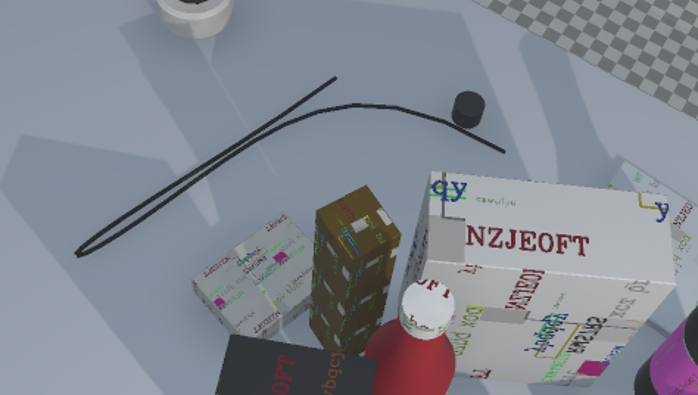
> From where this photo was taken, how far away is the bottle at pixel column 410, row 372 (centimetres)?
The estimated depth of the bottle at pixel column 410, row 372 from the camera is 59.1cm.
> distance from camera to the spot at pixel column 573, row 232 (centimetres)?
Relative to the camera, the spot at pixel column 573, row 232 sits at a depth of 60.4cm.
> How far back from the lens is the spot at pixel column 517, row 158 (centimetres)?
From the lens, the spot at pixel column 517, row 158 is about 87.2cm away.
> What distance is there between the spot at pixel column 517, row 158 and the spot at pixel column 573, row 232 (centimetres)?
The real-world distance between the spot at pixel column 517, row 158 and the spot at pixel column 573, row 232 is approximately 27.4cm.
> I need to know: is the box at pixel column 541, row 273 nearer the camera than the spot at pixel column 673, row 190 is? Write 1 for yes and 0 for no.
1
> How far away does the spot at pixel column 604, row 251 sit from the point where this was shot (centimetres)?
The spot at pixel column 604, row 251 is at a depth of 59.9cm.
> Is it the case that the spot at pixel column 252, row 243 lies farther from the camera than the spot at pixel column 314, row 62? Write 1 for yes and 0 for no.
0
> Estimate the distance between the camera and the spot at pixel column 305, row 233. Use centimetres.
In camera coordinates, the spot at pixel column 305, row 233 has a depth of 82.2cm.
